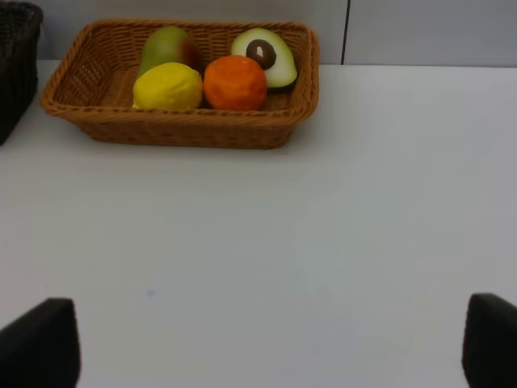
the lemon left/right of gripper: Left
the orange-brown basket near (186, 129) left/right of gripper: Left
the lemon along-axis offset from the jaw tips: 43 cm
